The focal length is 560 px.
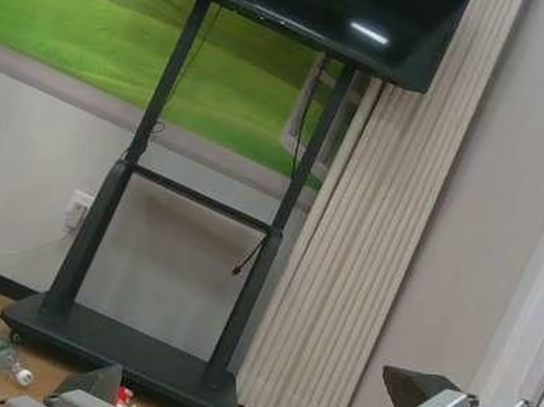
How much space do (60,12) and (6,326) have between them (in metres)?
1.06

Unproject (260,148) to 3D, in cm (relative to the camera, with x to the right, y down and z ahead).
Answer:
(-4.2, -18.8, 194.7)

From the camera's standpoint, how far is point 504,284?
4.526ft

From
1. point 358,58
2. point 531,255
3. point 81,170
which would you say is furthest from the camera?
point 81,170

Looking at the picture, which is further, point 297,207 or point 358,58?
point 297,207

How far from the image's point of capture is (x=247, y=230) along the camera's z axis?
1930mm

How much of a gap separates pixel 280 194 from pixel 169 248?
427 mm

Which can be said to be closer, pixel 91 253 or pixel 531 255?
pixel 531 255

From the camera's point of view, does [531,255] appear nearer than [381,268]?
Yes

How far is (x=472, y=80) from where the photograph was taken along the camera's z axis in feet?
6.25

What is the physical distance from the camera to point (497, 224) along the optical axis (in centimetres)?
153.3

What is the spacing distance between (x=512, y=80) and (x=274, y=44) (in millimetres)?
771

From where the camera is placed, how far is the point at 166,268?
189.5 cm

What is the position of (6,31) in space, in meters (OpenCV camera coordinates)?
(-0.892, -0.578, 1.848)

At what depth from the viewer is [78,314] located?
168.1 cm

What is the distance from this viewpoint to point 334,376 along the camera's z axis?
5.910 ft

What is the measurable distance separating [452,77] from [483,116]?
0.561ft

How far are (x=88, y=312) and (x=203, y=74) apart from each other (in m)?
0.89

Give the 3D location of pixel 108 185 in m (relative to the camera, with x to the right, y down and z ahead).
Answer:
(-0.485, -0.054, 1.631)

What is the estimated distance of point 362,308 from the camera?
5.978 feet

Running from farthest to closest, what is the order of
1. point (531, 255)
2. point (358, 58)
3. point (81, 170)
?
1. point (81, 170)
2. point (358, 58)
3. point (531, 255)

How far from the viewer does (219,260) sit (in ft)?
6.29

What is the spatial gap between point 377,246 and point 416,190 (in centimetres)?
22.2
